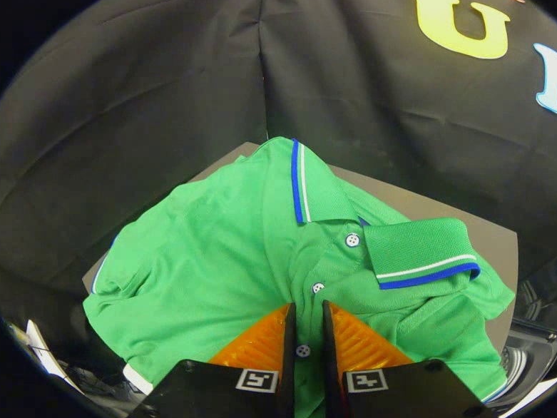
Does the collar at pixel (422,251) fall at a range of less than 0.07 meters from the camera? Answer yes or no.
no
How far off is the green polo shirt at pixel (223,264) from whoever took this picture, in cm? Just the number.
16.7
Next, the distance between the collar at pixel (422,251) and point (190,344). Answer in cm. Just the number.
16.5
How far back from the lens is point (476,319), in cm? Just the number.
8.8
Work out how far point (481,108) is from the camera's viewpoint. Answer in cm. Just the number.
41.2
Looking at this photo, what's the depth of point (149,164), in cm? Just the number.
60.1
